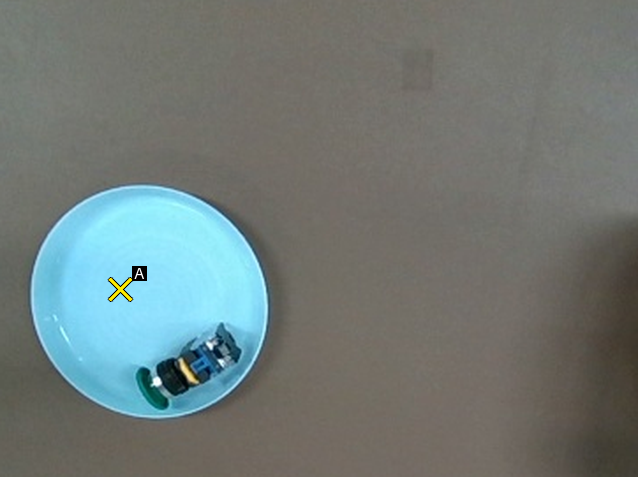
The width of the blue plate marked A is 18.6 centimetres.
